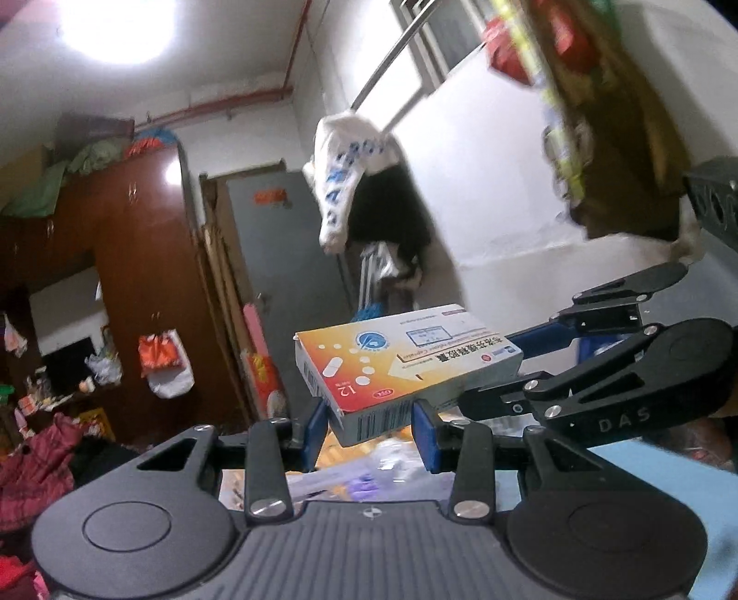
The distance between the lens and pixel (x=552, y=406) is 0.1 m.
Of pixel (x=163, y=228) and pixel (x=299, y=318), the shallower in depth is pixel (x=163, y=228).
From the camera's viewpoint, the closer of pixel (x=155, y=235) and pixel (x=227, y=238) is pixel (x=155, y=235).
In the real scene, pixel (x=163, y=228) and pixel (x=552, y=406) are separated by 2.5 m, point to point.
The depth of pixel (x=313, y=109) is 2.3 m.
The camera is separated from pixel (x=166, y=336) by 2.1 m.
